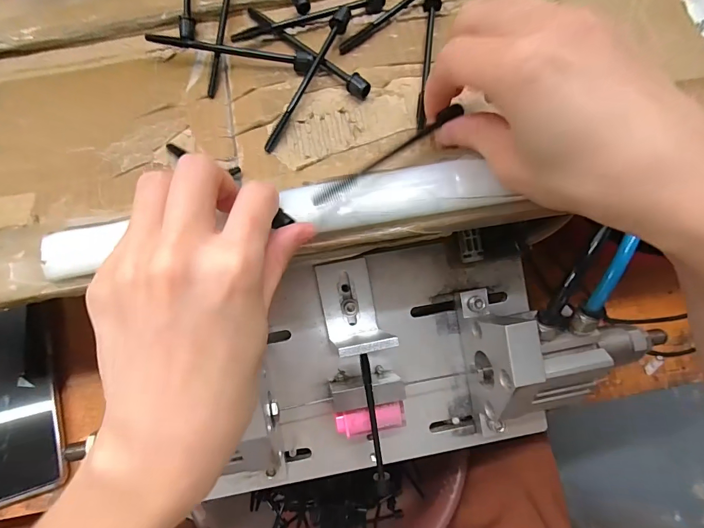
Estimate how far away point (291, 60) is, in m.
0.230
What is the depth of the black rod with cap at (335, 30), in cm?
22.4
